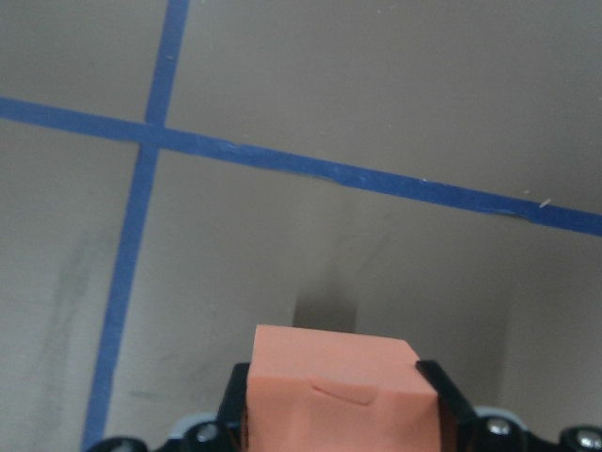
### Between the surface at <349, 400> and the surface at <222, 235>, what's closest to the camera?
The surface at <349, 400>.

